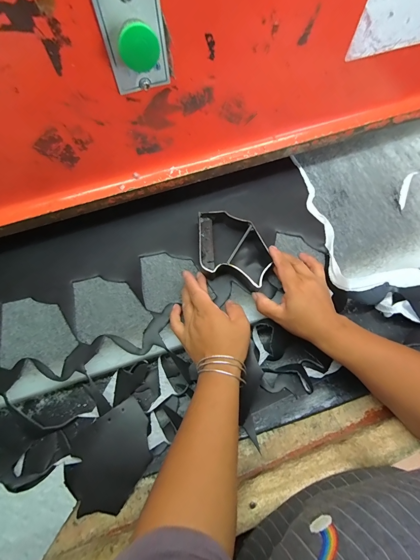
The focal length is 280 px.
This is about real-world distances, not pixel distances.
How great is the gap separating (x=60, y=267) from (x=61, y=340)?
0.388 feet

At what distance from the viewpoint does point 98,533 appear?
0.334 metres

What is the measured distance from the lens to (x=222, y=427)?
0.291m

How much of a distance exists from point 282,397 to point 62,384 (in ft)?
1.026

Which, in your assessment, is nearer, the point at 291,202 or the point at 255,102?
the point at 255,102

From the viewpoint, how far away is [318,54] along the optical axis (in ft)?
1.186

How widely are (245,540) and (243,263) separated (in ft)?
1.145

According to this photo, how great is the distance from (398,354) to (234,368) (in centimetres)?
20.1

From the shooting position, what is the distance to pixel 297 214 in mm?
489

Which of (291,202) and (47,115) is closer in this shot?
(47,115)

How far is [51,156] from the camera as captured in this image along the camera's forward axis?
14.13 inches

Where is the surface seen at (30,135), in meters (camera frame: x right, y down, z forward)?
(-0.212, -0.170, 0.328)

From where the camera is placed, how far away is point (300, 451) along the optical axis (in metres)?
0.369

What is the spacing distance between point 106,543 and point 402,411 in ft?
1.235

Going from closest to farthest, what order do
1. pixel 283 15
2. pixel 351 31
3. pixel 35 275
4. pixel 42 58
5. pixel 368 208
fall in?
pixel 42 58
pixel 283 15
pixel 351 31
pixel 35 275
pixel 368 208

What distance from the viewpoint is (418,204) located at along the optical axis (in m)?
0.500

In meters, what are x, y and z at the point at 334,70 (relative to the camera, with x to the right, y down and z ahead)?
(0.176, -0.295, 0.392)

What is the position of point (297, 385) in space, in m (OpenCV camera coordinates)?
(0.128, 0.154, 0.404)

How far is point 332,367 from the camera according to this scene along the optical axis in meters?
0.414

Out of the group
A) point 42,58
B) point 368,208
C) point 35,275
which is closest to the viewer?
point 42,58

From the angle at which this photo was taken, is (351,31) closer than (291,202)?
Yes

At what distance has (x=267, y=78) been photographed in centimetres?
36.6

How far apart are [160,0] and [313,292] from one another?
35.6cm
